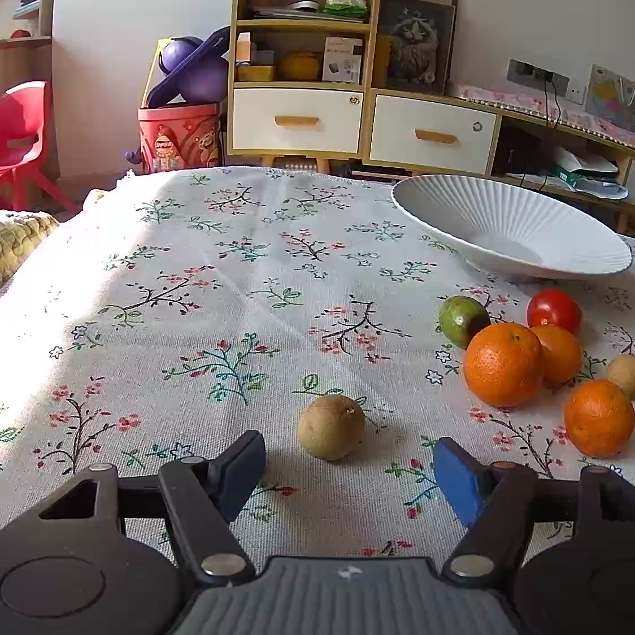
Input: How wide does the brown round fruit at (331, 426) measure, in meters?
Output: 0.027 meters
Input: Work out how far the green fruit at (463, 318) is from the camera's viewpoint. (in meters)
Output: 0.216 meters
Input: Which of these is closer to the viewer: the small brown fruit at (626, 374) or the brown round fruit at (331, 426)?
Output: the brown round fruit
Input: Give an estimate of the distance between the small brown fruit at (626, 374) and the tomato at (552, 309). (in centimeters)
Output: 6.0 centimeters
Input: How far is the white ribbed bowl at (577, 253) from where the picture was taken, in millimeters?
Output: 323 millimeters
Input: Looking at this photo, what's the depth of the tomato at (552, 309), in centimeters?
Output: 22.9 centimeters
